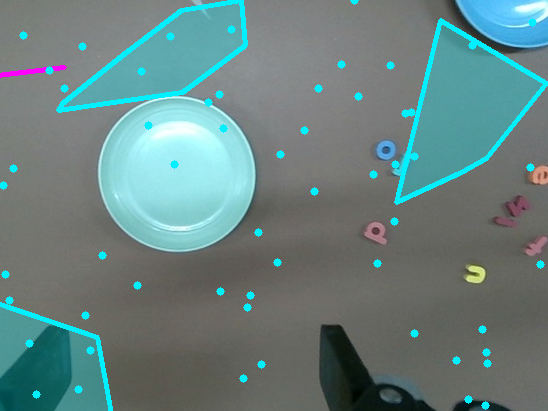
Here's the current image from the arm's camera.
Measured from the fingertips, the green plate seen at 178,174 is 15.6 inches away.
